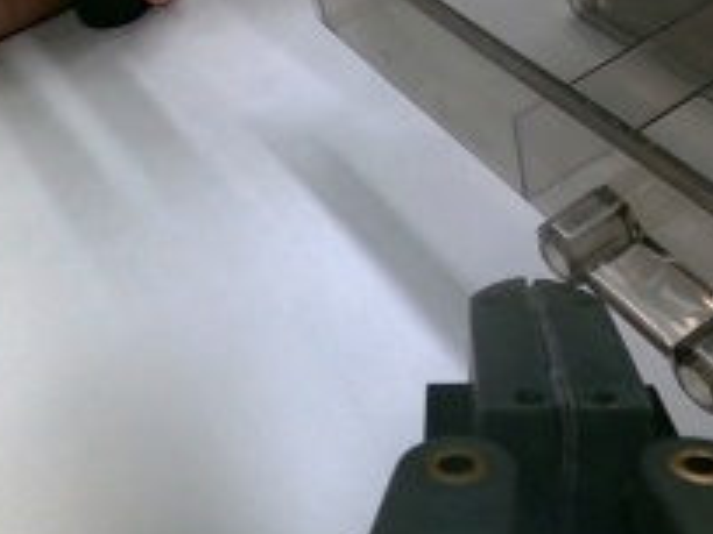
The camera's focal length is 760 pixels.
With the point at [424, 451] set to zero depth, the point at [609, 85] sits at 5 inches.
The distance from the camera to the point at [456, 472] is 3 inches.
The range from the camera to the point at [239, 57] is 9 inches.
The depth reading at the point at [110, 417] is 6 inches.
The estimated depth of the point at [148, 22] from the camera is 10 inches.
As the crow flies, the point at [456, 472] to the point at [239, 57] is 8 inches.
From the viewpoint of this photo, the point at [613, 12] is 8 inches away.
